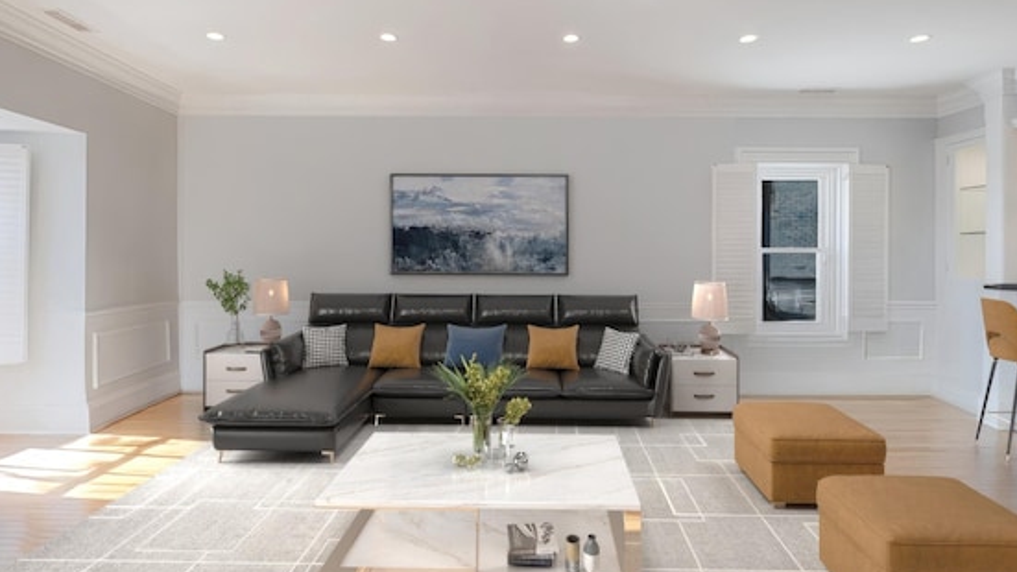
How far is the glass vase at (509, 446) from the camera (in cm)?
335.9
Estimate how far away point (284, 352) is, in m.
5.383
